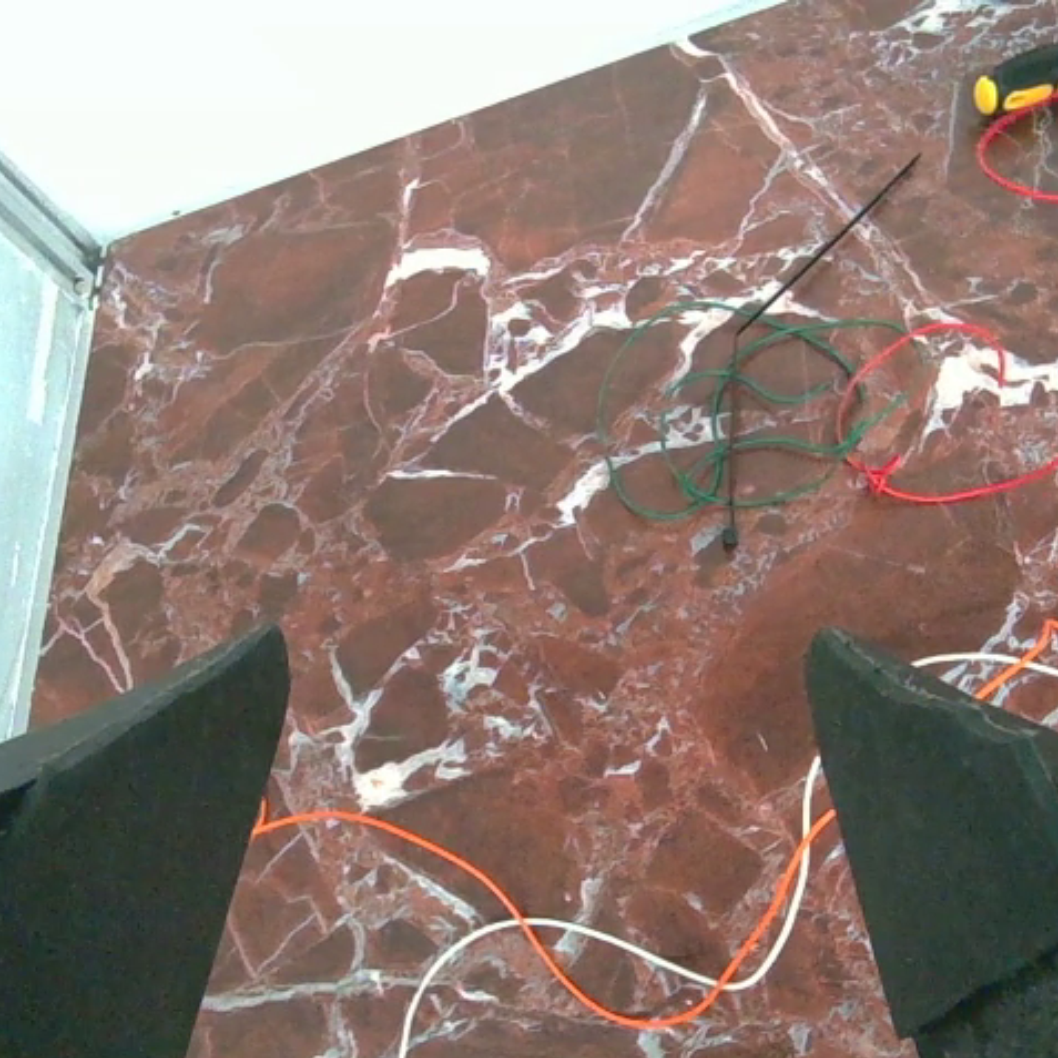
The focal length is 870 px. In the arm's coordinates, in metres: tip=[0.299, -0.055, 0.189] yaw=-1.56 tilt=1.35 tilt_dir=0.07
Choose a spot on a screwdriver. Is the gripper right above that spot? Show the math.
Screwdriver: pixel (1041, 72)
Spot straight below the gripper: (679, 816)
Error right in the image ≈ 0.196 m
Error up in the image ≈ 0.324 m
Image right, in the arm's axes = (cos(yaw), sin(yaw)) = (cos(-1.56), sin(-1.56)) = (0.011, -1.000)
Image up, in the arm's axes = (-sin(yaw), cos(yaw)) = (1.000, 0.011)
Move = error right × image right + error up × image up = 0.196 × (0.011, -1.000) + 0.324 × (1.000, 0.011) = (0.326, -0.192) m
Goal = tip + move = (0.299, -0.055) + (0.326, -0.192) = (0.625, -0.247) m
Distance to move = √(0.326² + (-0.192)²) = 0.378 m
Lined up (within 0.02 m)? 0.378 ≥ 0.02, so no
